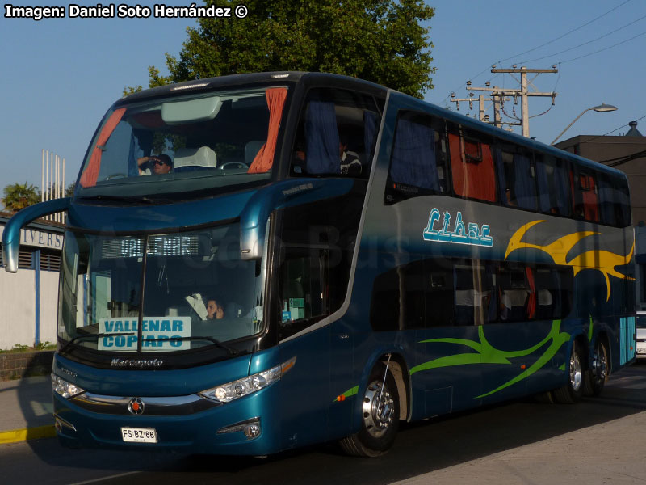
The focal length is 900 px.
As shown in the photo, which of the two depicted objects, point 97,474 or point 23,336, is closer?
point 97,474

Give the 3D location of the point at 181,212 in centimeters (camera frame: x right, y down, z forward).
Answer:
(-137, -29, 871)

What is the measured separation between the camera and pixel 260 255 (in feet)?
27.6

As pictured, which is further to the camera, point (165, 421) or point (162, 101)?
point (162, 101)

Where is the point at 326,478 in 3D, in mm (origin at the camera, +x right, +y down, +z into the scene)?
(37, 2391, 9164)

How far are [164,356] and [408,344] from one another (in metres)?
3.54

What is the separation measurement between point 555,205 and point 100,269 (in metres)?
9.11

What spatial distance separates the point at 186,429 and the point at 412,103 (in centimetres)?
531

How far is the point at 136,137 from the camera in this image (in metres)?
10.1

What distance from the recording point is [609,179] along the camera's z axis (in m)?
18.4

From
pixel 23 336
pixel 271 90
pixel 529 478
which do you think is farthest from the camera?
pixel 23 336

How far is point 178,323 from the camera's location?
27.8 feet

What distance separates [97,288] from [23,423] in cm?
530

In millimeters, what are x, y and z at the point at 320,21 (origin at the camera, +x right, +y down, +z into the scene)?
(-79, -6161, 25172)

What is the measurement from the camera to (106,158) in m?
9.90

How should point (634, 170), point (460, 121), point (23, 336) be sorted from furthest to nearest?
point (634, 170) > point (23, 336) > point (460, 121)

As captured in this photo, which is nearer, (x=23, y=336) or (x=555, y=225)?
(x=555, y=225)

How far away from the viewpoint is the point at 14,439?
12484mm

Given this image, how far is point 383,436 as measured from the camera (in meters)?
10.3

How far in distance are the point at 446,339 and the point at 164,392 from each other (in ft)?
15.3

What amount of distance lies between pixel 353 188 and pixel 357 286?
1076mm

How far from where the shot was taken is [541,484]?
775 cm

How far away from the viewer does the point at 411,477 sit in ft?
28.5
